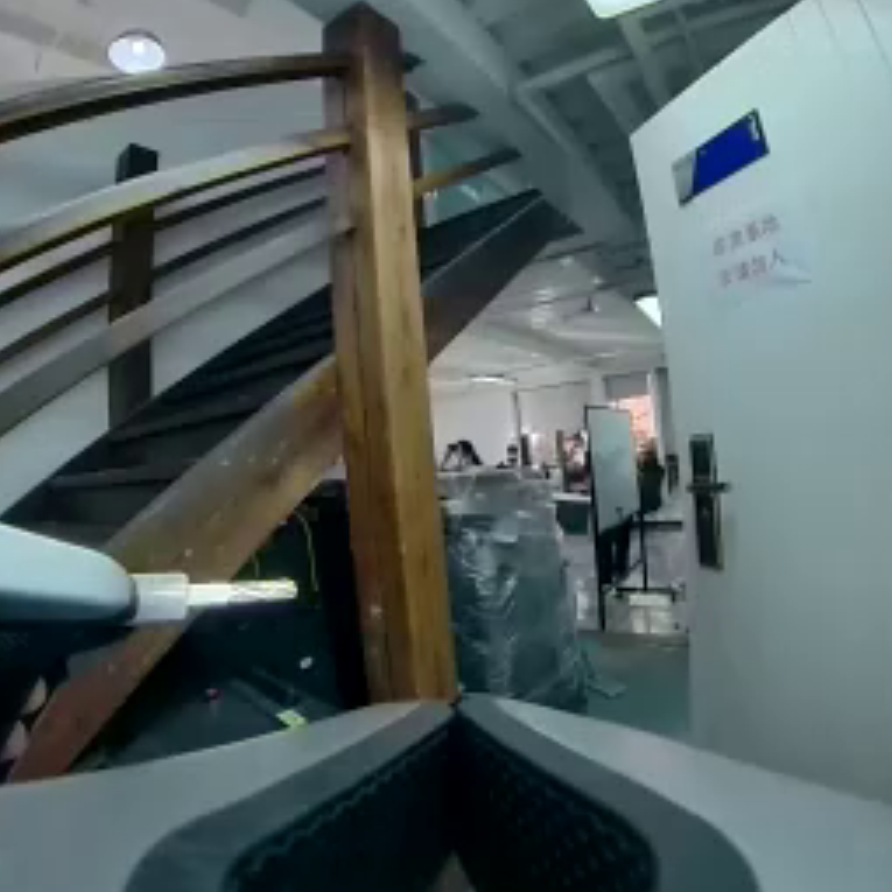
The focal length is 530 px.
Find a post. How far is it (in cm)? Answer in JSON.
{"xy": [372, 187], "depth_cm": 109.1}
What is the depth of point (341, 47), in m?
1.125
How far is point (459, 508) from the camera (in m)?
1.623
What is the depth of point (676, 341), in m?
1.274
